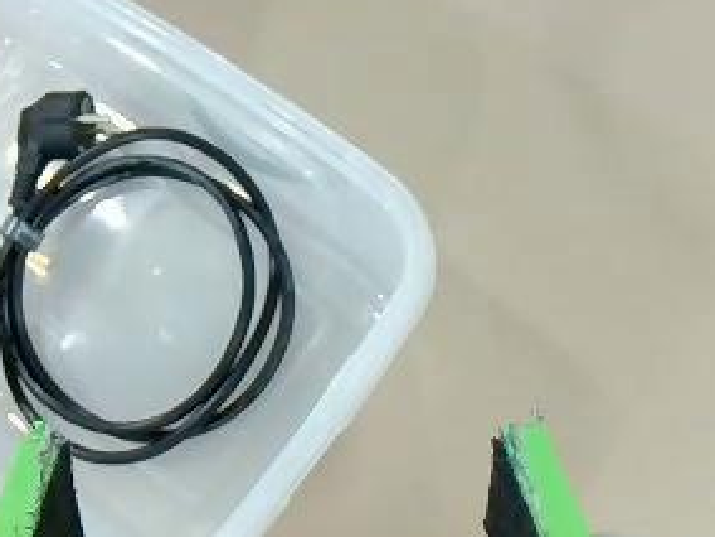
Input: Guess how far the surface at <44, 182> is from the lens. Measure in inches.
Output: 18.0 inches
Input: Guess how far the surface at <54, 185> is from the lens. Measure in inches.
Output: 17.5 inches
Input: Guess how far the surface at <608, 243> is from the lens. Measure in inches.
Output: 17.1 inches
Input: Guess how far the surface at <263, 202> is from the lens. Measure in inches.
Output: 16.9 inches
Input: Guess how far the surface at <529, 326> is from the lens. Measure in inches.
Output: 16.9 inches
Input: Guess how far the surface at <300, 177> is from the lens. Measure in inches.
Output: 15.4 inches
